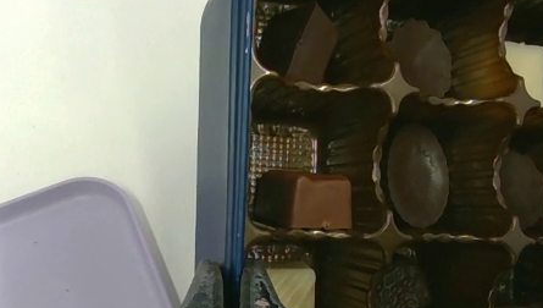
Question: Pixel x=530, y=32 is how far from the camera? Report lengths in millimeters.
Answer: I'd say 203 millimeters.

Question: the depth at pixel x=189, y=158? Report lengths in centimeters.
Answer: It's about 35.7 centimeters away.

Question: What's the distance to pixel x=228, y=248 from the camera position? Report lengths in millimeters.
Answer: I'd say 129 millimeters.

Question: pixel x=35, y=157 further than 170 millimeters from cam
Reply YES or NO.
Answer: YES.

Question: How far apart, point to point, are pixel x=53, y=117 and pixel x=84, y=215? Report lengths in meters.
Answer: My estimate is 0.092 meters.

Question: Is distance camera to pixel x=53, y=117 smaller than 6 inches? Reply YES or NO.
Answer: NO.

